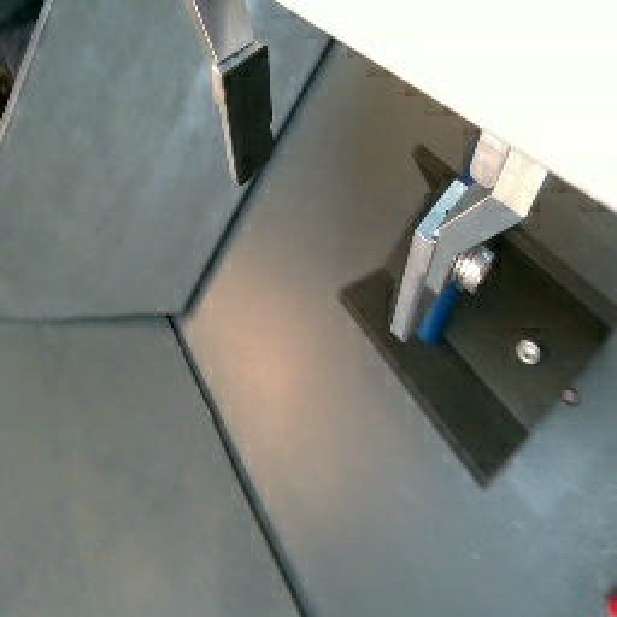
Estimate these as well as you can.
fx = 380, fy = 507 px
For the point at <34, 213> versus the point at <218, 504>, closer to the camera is the point at <218, 504>.
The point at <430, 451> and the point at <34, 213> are 38.5 centimeters apart.
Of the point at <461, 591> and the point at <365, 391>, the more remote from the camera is the point at <365, 391>.
